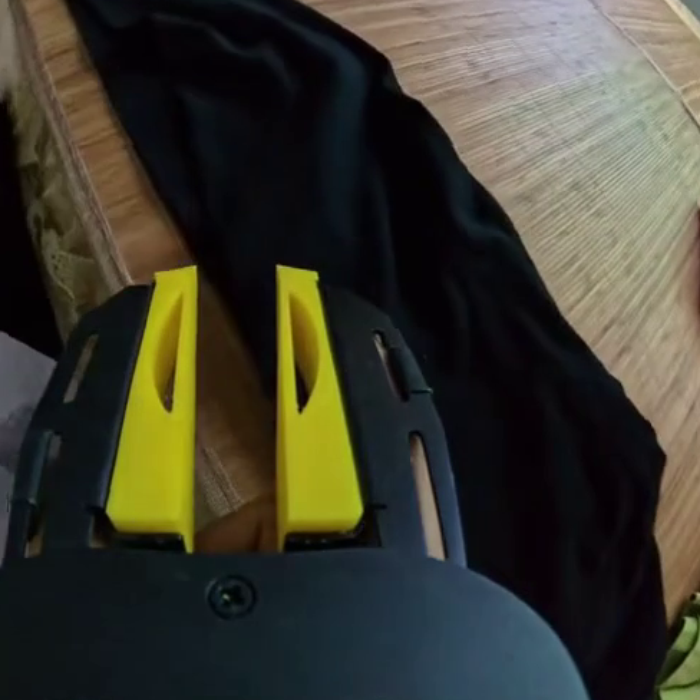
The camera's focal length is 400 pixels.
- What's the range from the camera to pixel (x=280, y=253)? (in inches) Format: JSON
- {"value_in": 11.8}
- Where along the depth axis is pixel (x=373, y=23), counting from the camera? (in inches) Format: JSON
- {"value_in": 16.2}
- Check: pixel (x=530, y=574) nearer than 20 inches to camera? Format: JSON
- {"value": true}
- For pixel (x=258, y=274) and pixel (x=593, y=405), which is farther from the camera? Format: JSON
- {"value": "pixel (x=593, y=405)"}
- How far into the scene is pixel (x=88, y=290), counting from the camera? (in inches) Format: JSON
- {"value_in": 11.6}
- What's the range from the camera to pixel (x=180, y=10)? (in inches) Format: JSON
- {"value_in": 12.4}
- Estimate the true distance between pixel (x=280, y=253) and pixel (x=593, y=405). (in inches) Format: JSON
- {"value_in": 12.6}
